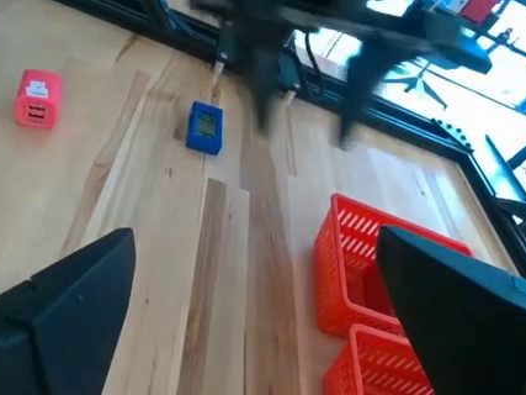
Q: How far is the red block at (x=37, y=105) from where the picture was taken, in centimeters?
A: 33.6 centimetres
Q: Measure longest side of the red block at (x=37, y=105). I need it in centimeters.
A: 5.0 centimetres
